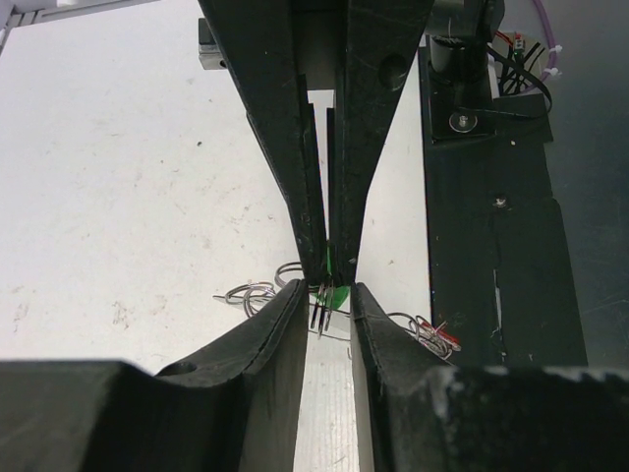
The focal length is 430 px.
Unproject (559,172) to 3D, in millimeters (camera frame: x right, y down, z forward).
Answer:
(255, -66, 425)

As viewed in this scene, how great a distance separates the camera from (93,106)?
654mm

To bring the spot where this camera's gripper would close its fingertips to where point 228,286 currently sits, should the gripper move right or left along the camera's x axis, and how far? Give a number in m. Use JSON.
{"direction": "left", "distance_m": 0.100}

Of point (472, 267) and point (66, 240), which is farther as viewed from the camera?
point (66, 240)

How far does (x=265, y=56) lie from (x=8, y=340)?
1.911 feet

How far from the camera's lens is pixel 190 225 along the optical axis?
0.525 metres

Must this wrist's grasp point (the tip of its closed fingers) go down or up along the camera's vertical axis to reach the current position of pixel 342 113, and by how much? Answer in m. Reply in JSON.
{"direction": "up", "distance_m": 0.053}

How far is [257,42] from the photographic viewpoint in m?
0.104

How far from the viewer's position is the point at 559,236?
40.0cm

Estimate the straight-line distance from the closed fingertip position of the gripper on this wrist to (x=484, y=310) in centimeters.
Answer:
29.6

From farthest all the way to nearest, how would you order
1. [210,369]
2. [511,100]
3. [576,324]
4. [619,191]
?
[511,100]
[619,191]
[576,324]
[210,369]

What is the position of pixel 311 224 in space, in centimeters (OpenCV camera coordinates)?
(-0.1, -0.4, 13.9)

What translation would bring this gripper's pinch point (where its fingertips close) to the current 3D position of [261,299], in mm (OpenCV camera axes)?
(-61, 50, 313)

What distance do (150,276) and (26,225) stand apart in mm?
225

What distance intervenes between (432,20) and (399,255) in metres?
0.231

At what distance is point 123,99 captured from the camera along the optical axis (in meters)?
0.644

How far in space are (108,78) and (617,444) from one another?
30.26 inches

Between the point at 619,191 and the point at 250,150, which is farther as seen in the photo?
the point at 250,150

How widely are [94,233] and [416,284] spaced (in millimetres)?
410

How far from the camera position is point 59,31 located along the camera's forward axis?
2.467 ft

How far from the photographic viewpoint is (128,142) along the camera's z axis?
1.991ft

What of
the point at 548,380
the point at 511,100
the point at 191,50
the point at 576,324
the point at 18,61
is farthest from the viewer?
the point at 18,61

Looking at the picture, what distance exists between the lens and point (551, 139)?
0.440m

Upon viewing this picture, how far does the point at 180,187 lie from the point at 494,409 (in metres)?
0.557

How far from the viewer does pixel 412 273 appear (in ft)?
1.408

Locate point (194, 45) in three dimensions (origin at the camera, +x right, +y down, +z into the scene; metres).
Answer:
(-0.178, -0.284, 0.648)

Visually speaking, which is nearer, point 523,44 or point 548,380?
point 548,380
